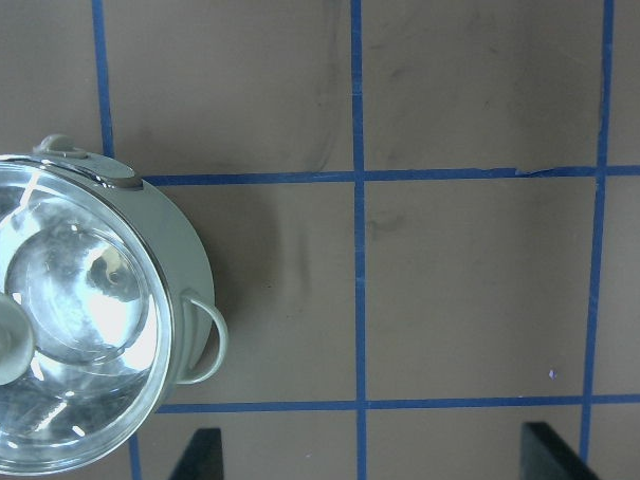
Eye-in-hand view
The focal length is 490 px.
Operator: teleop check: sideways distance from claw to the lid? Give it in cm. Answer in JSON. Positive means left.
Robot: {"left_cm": 24.4}
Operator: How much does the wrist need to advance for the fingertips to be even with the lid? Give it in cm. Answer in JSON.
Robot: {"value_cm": 28.9}
